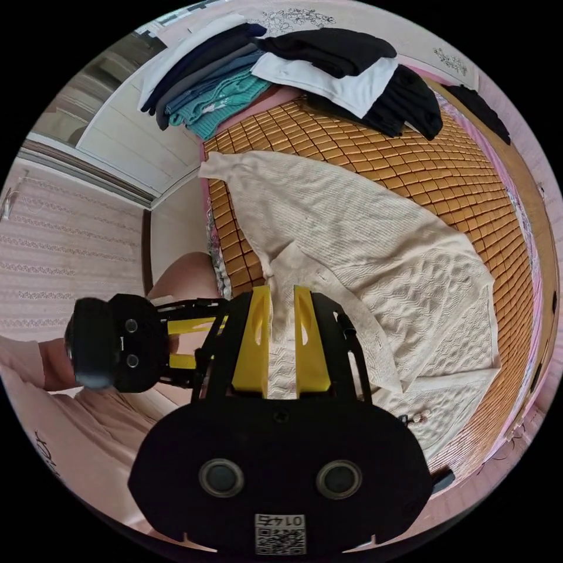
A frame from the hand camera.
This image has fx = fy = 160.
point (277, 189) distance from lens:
25.4 cm.
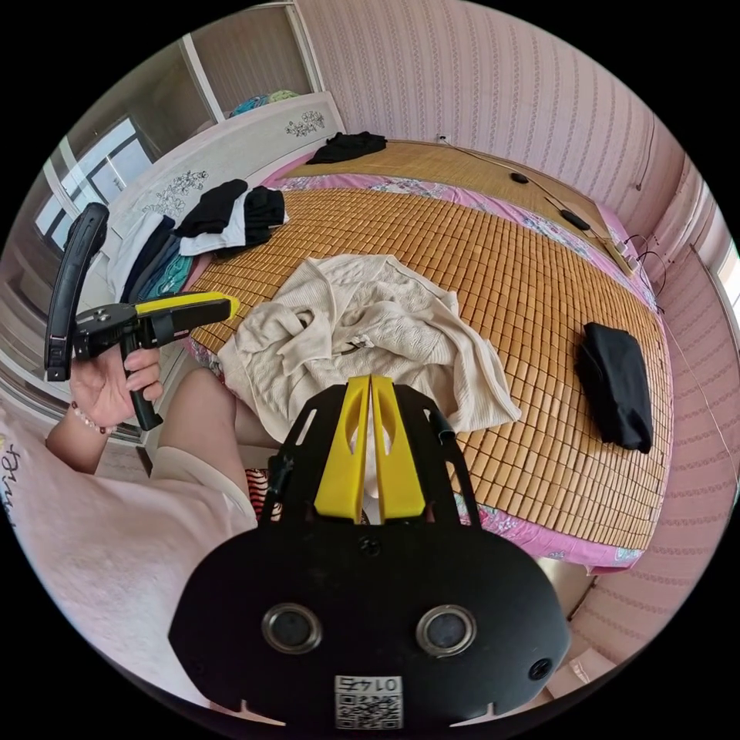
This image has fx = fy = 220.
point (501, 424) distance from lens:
32.7 cm.
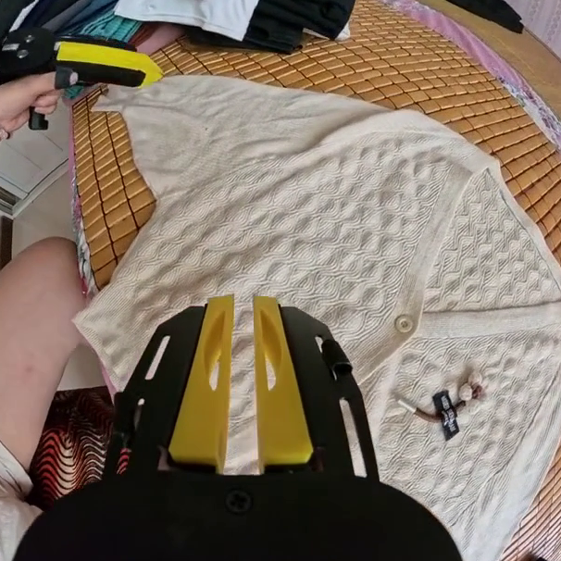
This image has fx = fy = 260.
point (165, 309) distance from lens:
24.5 cm.
